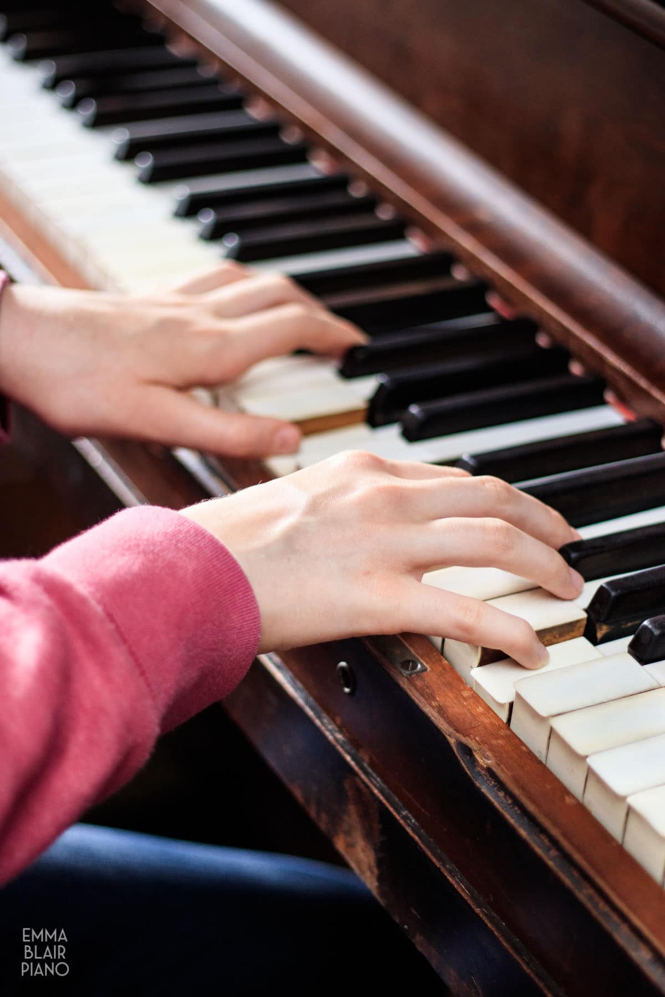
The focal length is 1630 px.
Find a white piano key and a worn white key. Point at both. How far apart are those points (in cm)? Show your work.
White piano key: pixel (571, 695), depth ≈ 54.8 cm
Worn white key: pixel (454, 441), depth ≈ 68.4 cm
Gap in the image plane ≈ 9.5 cm
Depth gap = 68.4 - 54.8 = 13.6 cm
Straight-line distance = sqrt(gap in the image plane^2 + depth gap^2) = sqrt(9.5^2 + 13.6^2) = 16.6 cm
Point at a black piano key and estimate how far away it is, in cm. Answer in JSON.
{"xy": [501, 406], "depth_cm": 69.9}
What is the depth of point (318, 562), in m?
0.568
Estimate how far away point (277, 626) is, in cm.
56.3
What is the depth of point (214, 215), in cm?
83.9
